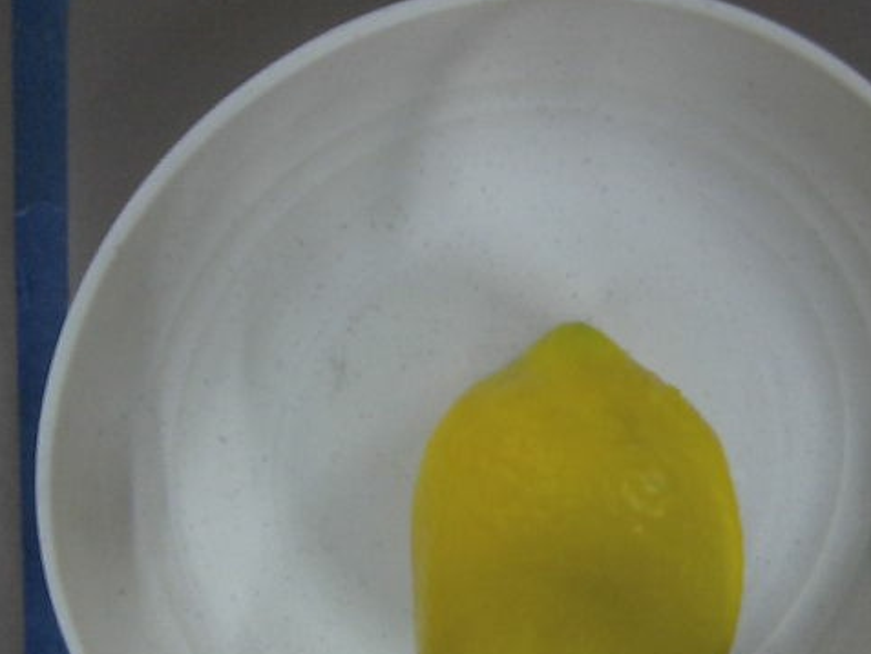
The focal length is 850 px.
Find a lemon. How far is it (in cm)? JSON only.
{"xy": [577, 532], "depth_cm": 13.4}
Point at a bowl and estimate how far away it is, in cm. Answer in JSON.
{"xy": [488, 163], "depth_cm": 17.0}
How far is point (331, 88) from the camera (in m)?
0.15
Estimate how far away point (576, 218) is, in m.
0.18
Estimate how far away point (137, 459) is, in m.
0.17
